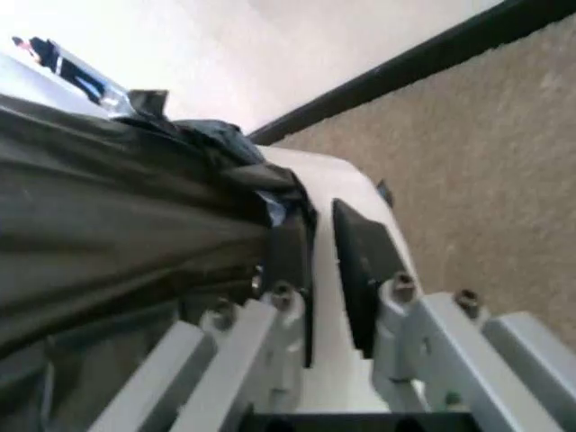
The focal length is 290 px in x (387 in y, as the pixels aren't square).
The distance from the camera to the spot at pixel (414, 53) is 460 millimetres.
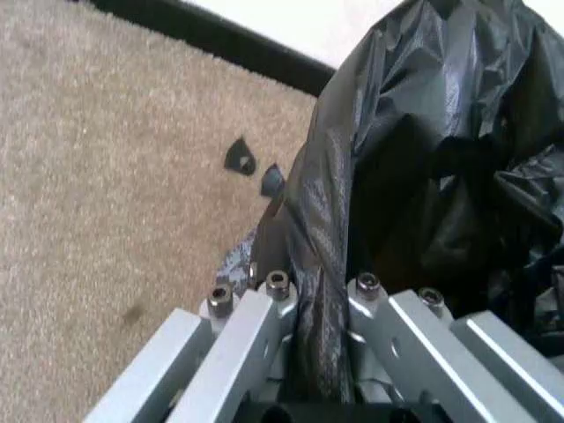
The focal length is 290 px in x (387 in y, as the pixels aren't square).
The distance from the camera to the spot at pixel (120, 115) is 355 millimetres.
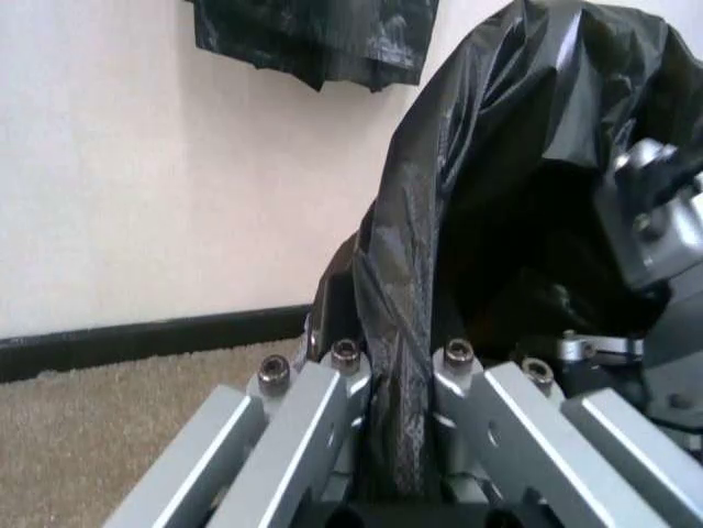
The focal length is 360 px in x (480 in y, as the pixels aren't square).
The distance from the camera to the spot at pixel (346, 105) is 459 millimetres.
